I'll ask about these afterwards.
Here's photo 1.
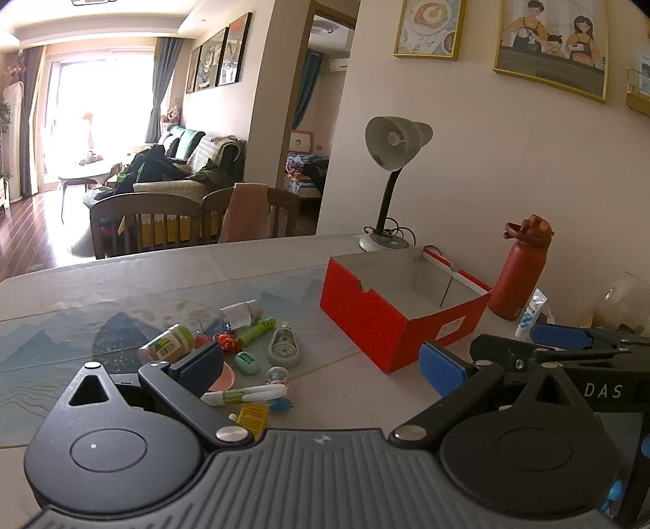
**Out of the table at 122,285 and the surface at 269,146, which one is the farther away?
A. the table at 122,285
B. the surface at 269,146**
B

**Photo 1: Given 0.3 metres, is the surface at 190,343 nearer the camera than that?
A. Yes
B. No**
B

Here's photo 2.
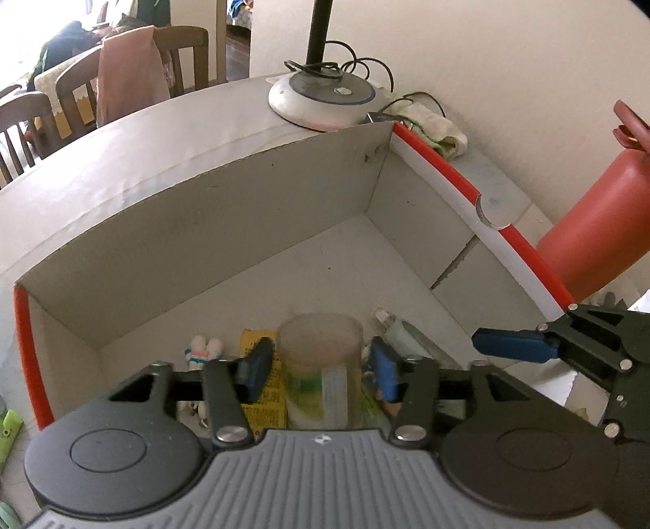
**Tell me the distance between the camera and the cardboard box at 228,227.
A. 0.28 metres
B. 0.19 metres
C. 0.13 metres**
B

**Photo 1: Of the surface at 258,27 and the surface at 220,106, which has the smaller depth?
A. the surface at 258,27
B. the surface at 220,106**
A

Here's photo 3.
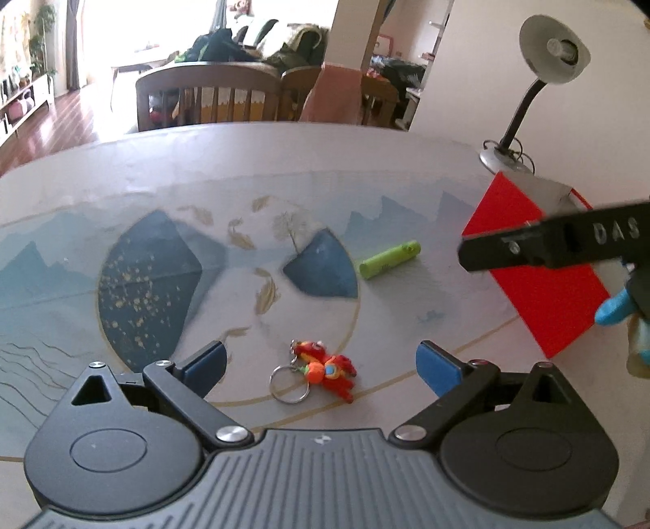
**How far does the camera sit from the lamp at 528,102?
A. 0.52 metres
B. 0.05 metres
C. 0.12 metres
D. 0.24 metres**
A

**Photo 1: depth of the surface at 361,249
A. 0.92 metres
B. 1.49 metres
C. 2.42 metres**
A

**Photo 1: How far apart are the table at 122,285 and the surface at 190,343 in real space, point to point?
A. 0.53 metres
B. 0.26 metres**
B

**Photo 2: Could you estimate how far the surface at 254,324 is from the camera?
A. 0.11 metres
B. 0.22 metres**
B

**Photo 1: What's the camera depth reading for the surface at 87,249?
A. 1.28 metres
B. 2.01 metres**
B

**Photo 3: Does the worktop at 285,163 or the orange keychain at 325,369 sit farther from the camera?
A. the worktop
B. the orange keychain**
A

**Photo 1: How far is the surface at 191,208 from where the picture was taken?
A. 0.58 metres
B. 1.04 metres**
B

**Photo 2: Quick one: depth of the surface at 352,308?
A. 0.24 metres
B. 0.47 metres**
A

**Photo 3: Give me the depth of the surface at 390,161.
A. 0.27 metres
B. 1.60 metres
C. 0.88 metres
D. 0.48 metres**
D

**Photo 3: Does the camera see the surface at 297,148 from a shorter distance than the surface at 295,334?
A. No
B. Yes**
A

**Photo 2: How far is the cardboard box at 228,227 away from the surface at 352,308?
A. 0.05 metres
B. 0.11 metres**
B

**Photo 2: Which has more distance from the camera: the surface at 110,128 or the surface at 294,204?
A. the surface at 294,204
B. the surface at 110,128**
B

